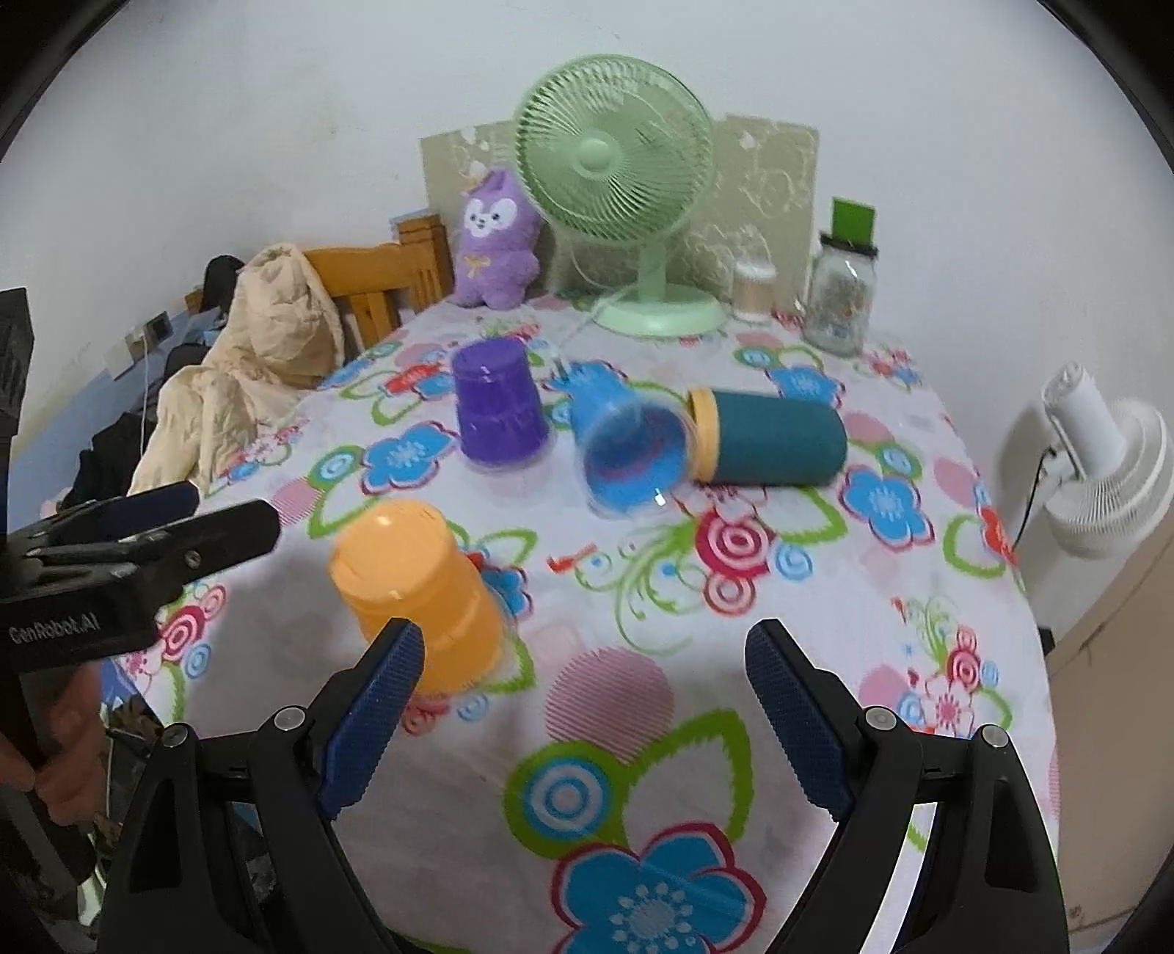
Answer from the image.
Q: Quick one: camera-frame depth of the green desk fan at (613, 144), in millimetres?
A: about 318 millimetres
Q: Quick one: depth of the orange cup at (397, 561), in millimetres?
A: about 161 millimetres
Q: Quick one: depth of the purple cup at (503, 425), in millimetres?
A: about 300 millimetres
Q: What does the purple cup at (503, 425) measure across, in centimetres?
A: about 5.8 centimetres
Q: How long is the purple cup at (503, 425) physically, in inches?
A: about 3.6 inches
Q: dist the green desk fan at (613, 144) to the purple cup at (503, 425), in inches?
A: about 11.4 inches
